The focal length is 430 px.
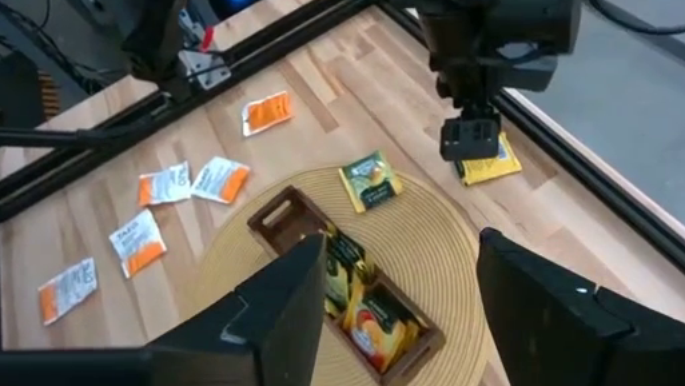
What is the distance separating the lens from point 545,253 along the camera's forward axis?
465mm

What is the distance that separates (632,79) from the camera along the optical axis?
1.504 m

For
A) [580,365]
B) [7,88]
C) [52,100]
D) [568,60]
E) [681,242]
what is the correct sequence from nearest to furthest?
[580,365] → [681,242] → [568,60] → [52,100] → [7,88]

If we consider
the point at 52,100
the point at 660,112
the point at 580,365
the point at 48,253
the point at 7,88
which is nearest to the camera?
the point at 580,365

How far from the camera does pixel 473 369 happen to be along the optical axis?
42.8 centimetres

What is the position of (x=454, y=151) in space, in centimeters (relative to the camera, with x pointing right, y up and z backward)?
(10.9, 4.0, -41.4)

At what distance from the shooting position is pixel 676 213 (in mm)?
1237

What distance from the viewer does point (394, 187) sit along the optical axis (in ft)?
1.812

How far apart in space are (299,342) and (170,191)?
62.5 cm

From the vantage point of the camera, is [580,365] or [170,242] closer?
[580,365]

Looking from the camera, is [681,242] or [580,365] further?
[681,242]

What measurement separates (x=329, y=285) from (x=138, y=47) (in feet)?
1.342

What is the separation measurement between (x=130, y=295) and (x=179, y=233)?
3.92 inches

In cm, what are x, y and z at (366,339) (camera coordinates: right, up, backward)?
(2.4, -14.1, -42.1)

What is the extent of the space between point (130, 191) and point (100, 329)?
0.209 m

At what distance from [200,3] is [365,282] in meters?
1.800

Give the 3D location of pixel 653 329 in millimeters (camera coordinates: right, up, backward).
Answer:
(44, -19, -58)

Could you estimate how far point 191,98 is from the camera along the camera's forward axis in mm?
737

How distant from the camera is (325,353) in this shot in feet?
1.569

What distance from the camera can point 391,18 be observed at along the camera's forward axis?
2.384 feet

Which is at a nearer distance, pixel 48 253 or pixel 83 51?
pixel 48 253

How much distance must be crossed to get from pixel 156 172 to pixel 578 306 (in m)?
0.703

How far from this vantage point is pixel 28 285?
2.107 feet
